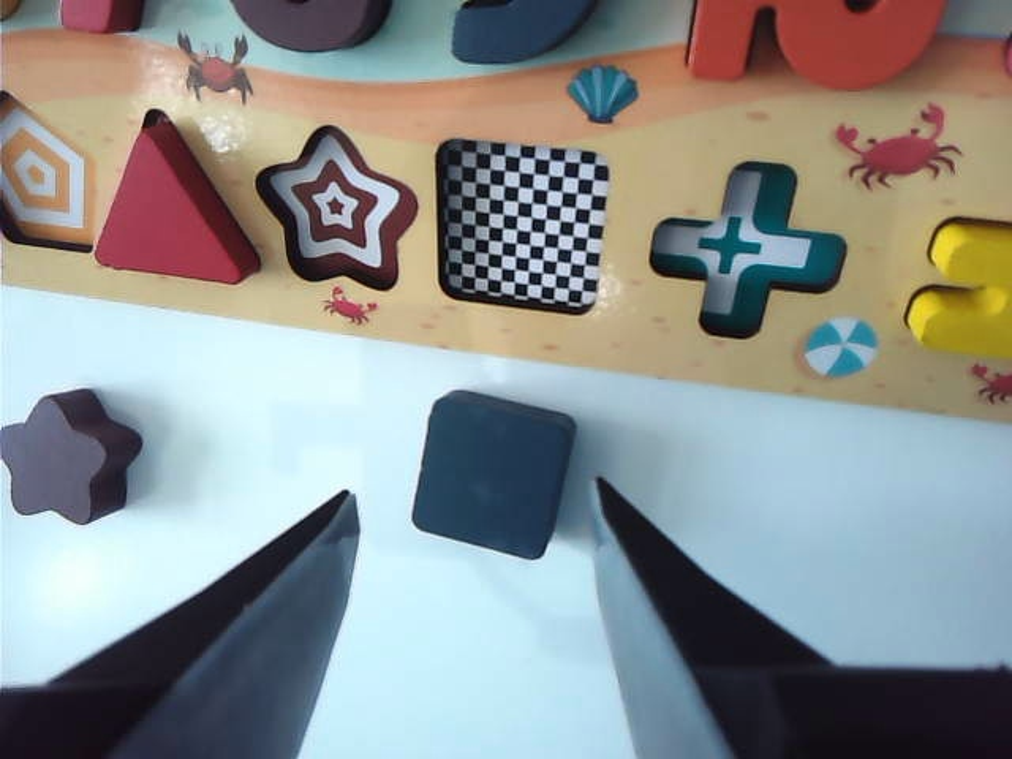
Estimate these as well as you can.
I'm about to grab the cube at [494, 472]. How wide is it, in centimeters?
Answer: That'd be about 3.2 cm.
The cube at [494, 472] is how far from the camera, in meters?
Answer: I'd estimate 0.158 m.
